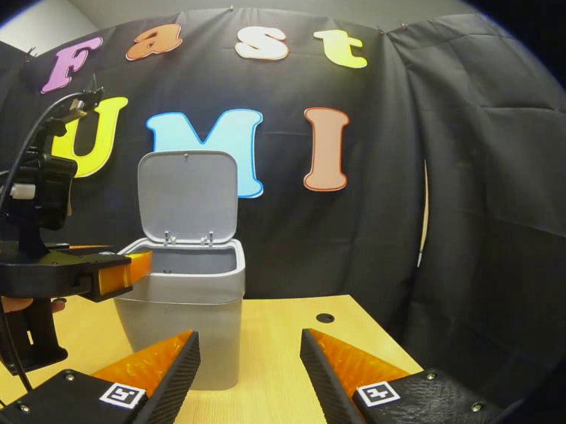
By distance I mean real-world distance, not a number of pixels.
Straight-line distance, the spot at pixel (134, 301) to the spot at pixel (354, 125): 77 centimeters.
Straight-line distance, the spot at pixel (235, 56) to the spot at pixel (229, 91): 17 centimeters.
Straight-line distance, the spot at pixel (320, 142) to the spot at pixel (217, 226): 44 centimeters.
Relative to the camera, the spot at pixel (385, 82) sits at a depth of 71 centimeters.
